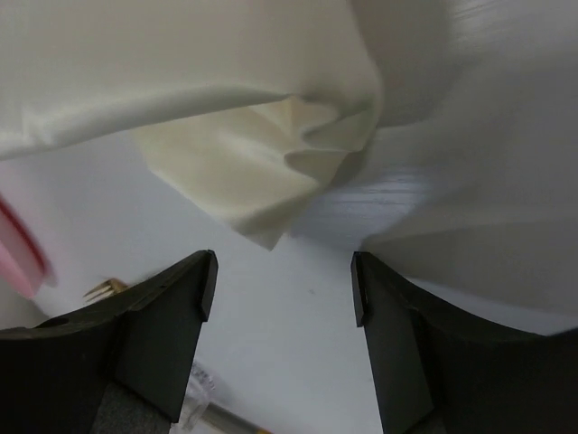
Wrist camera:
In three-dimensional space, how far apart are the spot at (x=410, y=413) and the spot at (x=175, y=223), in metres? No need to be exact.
Estimated: 0.17 metres.
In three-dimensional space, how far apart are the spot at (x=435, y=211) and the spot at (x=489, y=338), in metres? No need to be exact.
Estimated: 0.06 metres.
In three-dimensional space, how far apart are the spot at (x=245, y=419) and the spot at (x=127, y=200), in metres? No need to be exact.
Estimated: 0.24 metres.
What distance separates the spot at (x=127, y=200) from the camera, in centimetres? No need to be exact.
Around 23 centimetres.
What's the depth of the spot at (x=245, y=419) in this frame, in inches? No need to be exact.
The spot at (x=245, y=419) sits about 13 inches away.
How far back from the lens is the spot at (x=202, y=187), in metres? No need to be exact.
Around 0.14 metres.
